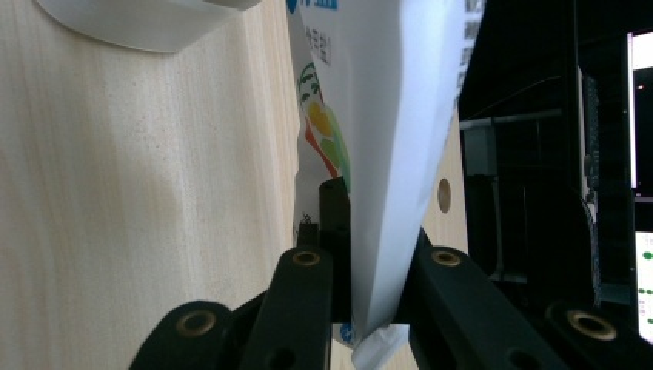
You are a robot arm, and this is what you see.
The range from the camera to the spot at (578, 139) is 117.8 centimeters.
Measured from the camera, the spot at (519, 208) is 137.1 centimeters away.
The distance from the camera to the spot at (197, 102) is 19.3 centimeters.
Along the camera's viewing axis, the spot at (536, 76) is 141.3 centimeters out.
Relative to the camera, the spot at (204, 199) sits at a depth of 19.4 centimeters.
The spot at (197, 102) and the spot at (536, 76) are 161.3 centimeters apart.
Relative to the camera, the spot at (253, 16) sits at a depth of 22.5 centimeters.
